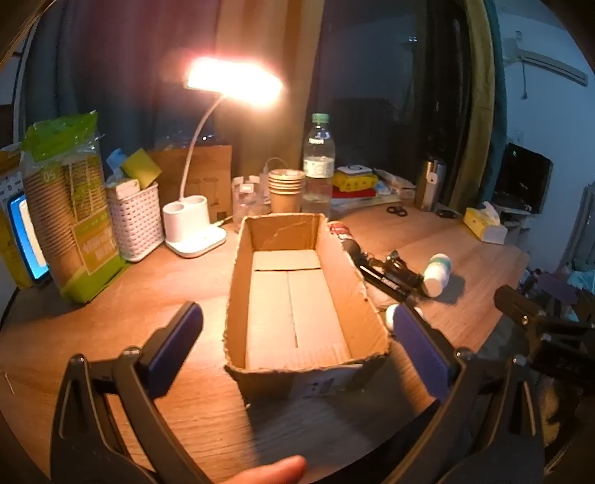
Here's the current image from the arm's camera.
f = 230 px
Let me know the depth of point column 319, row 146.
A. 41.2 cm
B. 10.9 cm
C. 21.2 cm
A
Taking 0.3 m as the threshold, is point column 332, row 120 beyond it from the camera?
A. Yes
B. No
A
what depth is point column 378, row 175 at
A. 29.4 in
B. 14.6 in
A
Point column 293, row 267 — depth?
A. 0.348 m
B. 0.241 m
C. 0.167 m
A
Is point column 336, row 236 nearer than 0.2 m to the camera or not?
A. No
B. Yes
A
